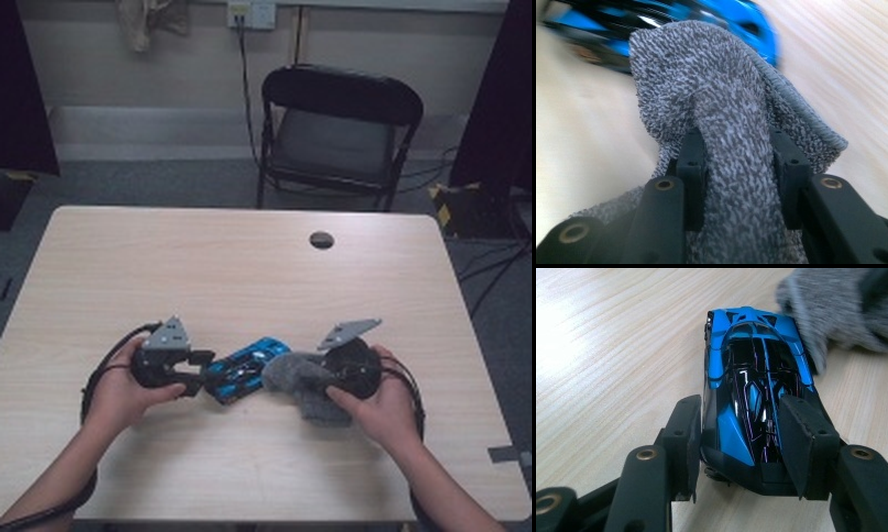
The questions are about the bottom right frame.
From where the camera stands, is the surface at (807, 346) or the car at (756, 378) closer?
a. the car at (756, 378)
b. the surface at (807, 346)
a.
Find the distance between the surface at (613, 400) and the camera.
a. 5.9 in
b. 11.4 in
a.
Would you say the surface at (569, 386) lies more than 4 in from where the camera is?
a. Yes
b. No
a.
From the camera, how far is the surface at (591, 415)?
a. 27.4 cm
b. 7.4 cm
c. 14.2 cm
c.
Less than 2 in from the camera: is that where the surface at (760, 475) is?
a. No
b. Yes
a.
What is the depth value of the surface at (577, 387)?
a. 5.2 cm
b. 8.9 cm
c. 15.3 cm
c.
